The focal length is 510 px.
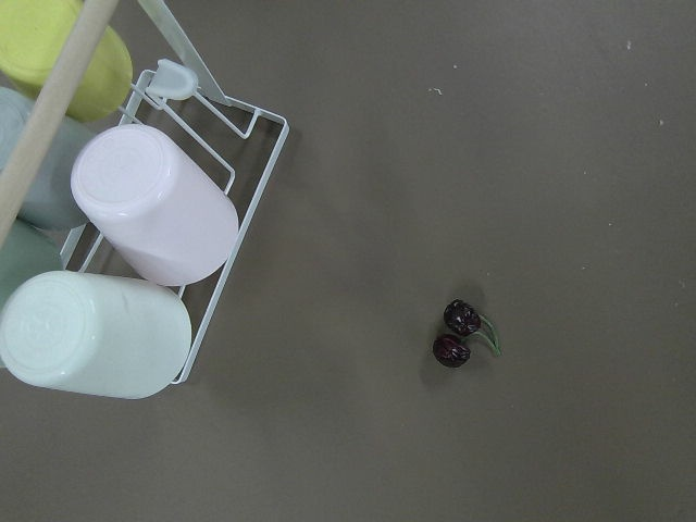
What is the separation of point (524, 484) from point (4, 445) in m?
0.399

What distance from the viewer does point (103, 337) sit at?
246 mm

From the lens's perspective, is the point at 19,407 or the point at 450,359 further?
the point at 19,407

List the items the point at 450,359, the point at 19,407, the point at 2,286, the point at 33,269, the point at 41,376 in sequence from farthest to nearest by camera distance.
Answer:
the point at 19,407 → the point at 450,359 → the point at 33,269 → the point at 2,286 → the point at 41,376

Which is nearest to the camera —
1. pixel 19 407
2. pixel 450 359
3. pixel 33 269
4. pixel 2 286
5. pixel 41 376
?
pixel 41 376

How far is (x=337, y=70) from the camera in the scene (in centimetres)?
42.6

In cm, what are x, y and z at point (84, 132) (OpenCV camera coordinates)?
(-16.4, -8.2, 31.3)

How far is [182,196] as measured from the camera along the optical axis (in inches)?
10.40

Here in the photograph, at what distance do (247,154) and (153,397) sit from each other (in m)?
0.207

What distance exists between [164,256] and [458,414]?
0.243 m

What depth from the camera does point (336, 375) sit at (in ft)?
1.282

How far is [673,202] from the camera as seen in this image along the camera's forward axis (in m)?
0.402

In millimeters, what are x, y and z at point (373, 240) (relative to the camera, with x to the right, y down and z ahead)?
(20, -19, 405)

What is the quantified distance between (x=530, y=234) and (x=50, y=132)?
1.087 ft

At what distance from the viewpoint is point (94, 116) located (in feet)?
1.115

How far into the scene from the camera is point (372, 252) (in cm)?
40.3

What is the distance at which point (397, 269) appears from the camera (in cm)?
40.1

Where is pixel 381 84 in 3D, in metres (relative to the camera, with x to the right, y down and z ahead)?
(0.027, -0.150, 0.423)

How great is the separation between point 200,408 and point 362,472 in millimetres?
133

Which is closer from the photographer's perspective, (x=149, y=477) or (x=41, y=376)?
(x=41, y=376)

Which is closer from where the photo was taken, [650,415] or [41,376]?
[41,376]

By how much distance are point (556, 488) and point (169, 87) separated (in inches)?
14.72

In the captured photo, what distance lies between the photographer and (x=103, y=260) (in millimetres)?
408
